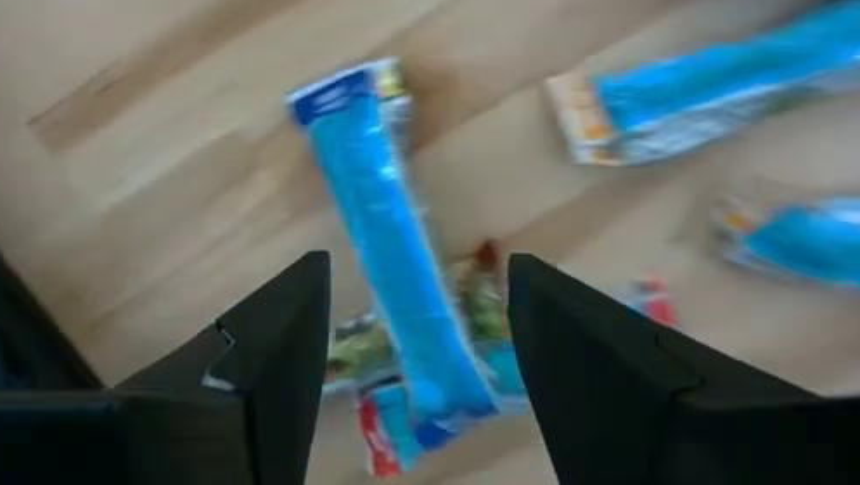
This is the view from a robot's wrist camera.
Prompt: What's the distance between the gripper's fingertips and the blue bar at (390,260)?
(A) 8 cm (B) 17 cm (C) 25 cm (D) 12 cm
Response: A

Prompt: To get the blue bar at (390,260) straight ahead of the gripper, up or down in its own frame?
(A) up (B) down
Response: B

